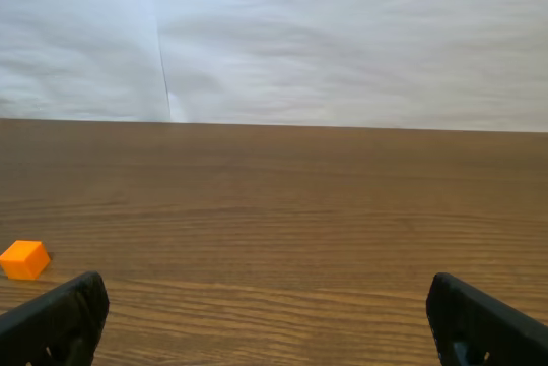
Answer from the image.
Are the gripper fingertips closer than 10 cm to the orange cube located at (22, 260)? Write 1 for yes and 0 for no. 0
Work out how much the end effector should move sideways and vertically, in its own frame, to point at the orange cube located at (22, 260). 22.9 cm to the left, 13.1 cm down
